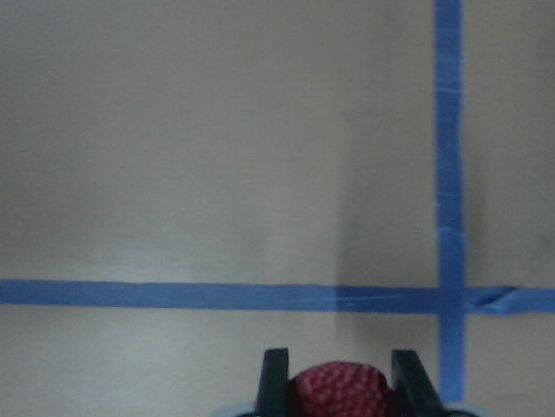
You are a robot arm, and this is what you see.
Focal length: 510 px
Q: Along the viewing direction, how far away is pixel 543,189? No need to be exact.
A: 7 inches
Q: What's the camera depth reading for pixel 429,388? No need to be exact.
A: 5 inches
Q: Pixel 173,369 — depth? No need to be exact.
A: 8 inches
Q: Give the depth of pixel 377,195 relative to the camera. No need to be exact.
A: 7 inches
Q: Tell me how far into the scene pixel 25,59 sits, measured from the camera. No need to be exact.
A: 8 inches
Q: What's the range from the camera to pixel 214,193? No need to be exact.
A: 8 inches
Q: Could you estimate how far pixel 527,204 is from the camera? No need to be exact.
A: 7 inches
